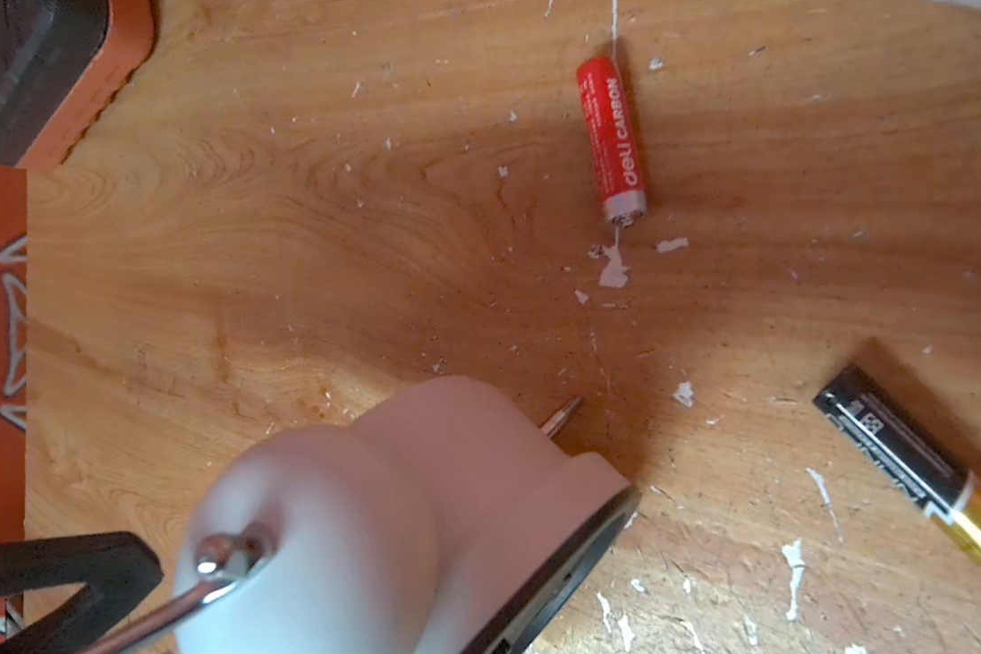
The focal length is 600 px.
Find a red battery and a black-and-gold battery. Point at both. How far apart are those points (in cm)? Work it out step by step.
Red battery: pixel (612, 140), depth ≈ 18.3 cm
Black-and-gold battery: pixel (920, 462), depth ≈ 13.9 cm
Offset across the image ≈ 10.7 cm
Depth offset = 18.3 − 13.9 = 4.4 cm
Straight-line distance = √(offset across the image² + depth offset²) = √(10.7² + 4.4²) = 11.6 cm
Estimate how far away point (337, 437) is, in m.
0.122
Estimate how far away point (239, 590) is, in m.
0.102
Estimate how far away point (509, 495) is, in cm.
13.5
